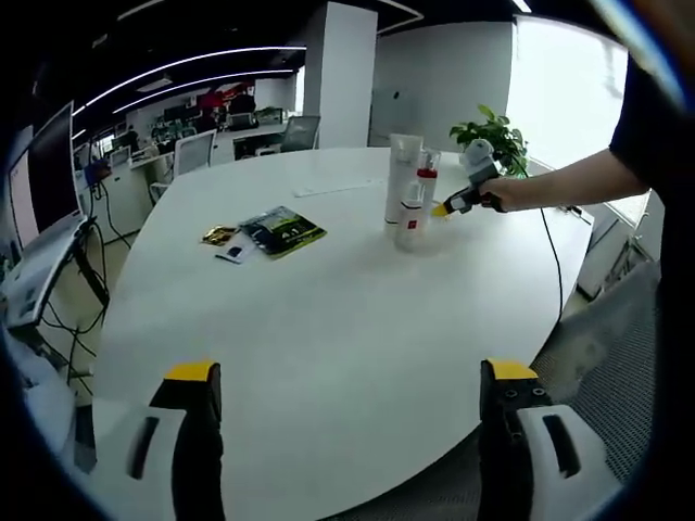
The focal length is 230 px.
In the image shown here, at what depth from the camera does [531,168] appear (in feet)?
5.527

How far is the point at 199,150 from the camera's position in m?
1.312

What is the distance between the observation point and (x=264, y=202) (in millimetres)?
517

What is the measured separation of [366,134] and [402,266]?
303.2cm

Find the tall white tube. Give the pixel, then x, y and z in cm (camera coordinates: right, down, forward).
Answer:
(404,179), at (8.5, -13.0, 34.9)

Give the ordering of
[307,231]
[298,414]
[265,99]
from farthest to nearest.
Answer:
1. [265,99]
2. [307,231]
3. [298,414]

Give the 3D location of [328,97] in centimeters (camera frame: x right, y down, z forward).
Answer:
(-29.2, -201.2, 230.9)

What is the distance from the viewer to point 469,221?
19.87 inches

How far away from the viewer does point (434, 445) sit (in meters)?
0.148

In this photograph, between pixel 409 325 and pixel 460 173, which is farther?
pixel 460 173

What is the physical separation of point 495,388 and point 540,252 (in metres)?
0.545

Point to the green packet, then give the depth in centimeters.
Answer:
(280, 229), 41.3 centimeters

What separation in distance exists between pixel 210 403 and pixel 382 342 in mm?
203

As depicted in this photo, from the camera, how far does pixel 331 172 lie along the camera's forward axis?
0.734 m

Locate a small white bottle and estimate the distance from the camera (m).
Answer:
[408,223], 0.356 m

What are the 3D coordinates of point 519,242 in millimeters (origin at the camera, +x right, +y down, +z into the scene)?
(410, -43, 452)

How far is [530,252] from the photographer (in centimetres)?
42.2

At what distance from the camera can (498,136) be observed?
750 mm

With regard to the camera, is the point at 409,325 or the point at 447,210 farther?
the point at 447,210

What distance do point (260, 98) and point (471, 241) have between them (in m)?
5.930
